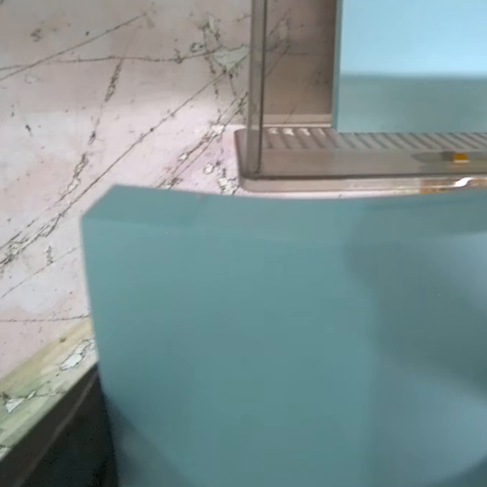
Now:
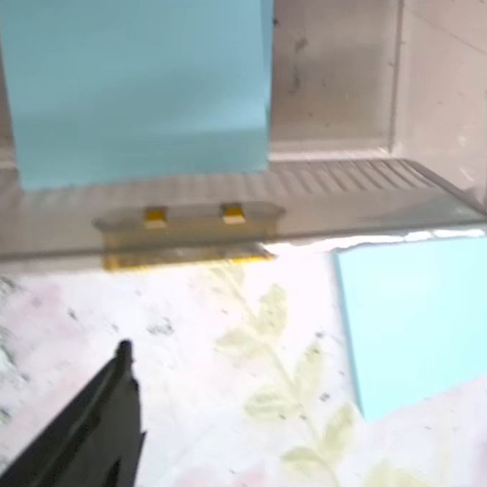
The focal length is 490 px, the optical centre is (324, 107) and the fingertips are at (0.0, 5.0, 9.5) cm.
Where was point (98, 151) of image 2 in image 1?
[392, 110]
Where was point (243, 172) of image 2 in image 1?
[486, 132]
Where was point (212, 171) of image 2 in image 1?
[463, 131]
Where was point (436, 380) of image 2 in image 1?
out of view
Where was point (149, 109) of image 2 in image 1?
[427, 78]
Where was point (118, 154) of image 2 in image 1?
[406, 115]
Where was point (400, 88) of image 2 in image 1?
out of view
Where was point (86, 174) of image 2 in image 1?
[379, 127]
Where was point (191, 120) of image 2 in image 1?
[453, 93]
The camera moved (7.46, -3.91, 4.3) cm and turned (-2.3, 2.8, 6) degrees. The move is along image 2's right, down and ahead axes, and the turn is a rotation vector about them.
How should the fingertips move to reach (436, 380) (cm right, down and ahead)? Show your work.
In image 1: out of view, so can't triangulate
Depth by eye: about 22.8 cm
Right of the camera: about 5.2 cm
Down from the camera: about 11.9 cm
From the fingertips = (right, down, depth) - fingertips = (5.2, 11.9, 22.8) - (0.0, 5.0, 9.5) = (5.2, 6.9, 13.3) cm
Between the fingers? no
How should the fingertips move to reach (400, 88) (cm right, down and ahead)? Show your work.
In image 1: out of view, so can't triangulate
Depth by eye: about 21.8 cm
Right of the camera = (x - centre x) * depth / focal length = (400 - 324) * 21.8 / 490 = 3.4 cm
Down from the camera = (y - centre y) * depth / focal length = (88 - 107) * 21.8 / 490 = -0.8 cm
From the fingertips = (right, down, depth) - fingertips = (3.4, -0.8, 21.8) - (0.0, 5.0, 9.5) = (3.4, -5.8, 12.3) cm
Between the fingers? no
